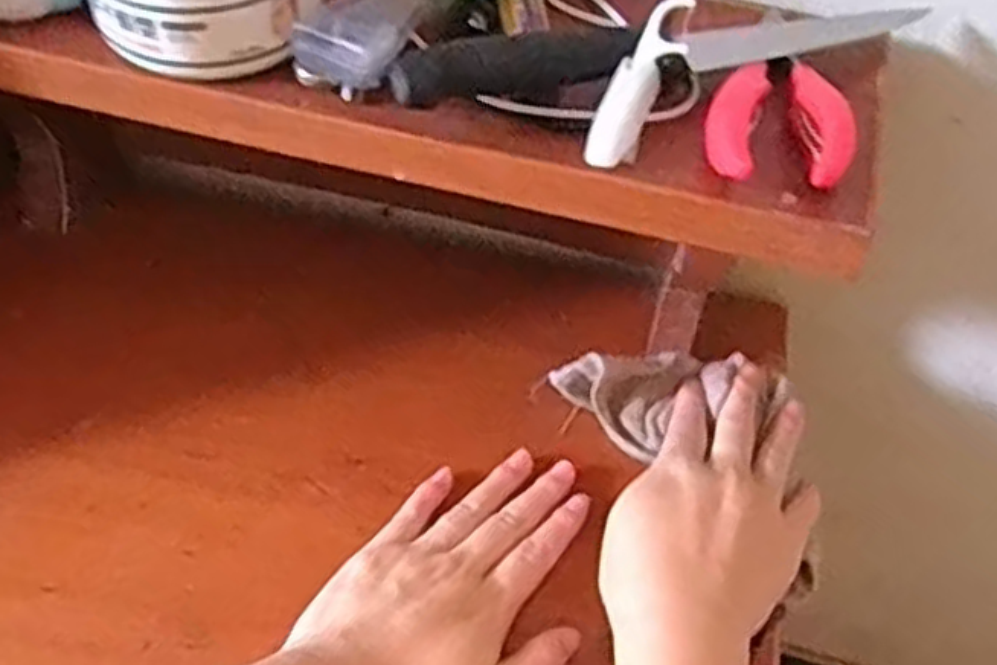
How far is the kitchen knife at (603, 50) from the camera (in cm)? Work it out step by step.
Edges: (394, 64), (925, 16)
Real span parallel to the image plane: about 21.3 cm
Span in pixels = sqrt((925 - 394)^2 + (64 - 16)^2) = 533 px
Focal length: about 990 px
Distance from the camera = focal length * real span / span in pixels = 990 * 21.3 / 533 = 39.6 cm
